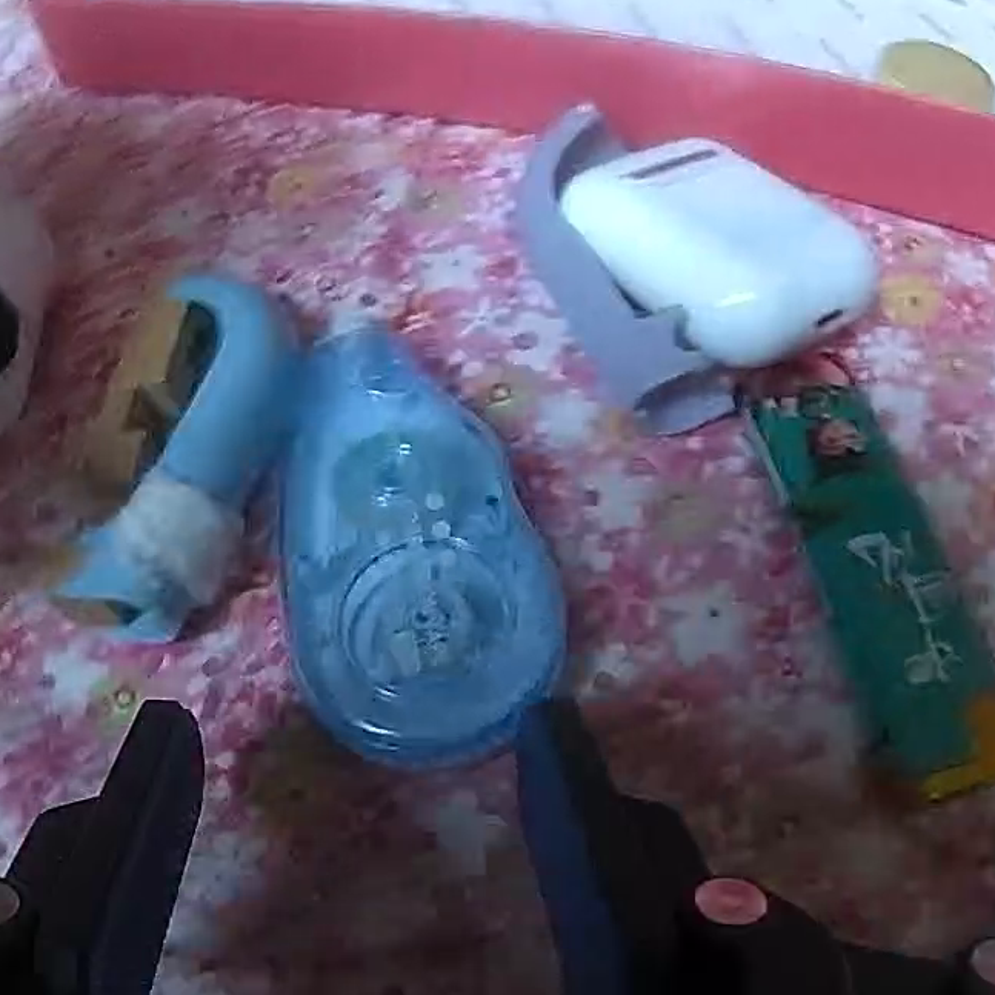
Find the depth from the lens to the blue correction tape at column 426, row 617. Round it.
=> Maybe 13 cm.
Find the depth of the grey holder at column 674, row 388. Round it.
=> Maybe 14 cm.
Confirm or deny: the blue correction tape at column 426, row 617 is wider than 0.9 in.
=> Yes
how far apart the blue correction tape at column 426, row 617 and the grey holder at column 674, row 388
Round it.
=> Best guess: 5 cm.
